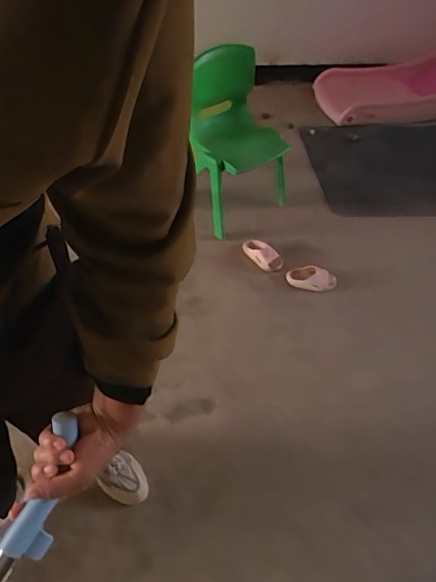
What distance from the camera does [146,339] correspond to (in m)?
0.398

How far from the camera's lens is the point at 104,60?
0.597 feet

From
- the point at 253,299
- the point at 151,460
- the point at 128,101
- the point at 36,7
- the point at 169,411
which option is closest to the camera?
the point at 36,7

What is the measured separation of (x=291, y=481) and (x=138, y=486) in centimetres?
40.8

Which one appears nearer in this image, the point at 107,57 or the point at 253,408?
the point at 107,57

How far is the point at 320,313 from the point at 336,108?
4.274 feet

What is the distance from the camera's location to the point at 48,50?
175 mm

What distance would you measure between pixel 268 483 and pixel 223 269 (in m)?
0.728

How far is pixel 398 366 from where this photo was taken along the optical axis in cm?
136.4

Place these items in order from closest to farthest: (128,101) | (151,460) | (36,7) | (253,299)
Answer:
1. (36,7)
2. (128,101)
3. (151,460)
4. (253,299)

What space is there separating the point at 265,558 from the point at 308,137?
1857 mm

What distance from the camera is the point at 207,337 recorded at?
135.6 centimetres

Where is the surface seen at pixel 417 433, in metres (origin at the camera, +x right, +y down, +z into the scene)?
(0.527, 0.384, 1.233)

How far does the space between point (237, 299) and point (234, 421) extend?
0.421 m

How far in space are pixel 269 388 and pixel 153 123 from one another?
1.180m

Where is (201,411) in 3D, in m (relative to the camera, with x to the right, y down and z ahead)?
(-0.049, 0.336, 1.218)

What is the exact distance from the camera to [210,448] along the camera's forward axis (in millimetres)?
1156

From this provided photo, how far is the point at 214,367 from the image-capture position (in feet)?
4.306

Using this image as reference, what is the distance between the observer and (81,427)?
455mm

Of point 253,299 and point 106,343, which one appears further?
point 253,299

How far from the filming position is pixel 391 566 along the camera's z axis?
101.4 centimetres

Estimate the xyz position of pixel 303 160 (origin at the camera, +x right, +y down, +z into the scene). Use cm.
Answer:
(39.1, -61.0, 215.6)

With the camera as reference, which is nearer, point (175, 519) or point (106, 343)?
point (106, 343)
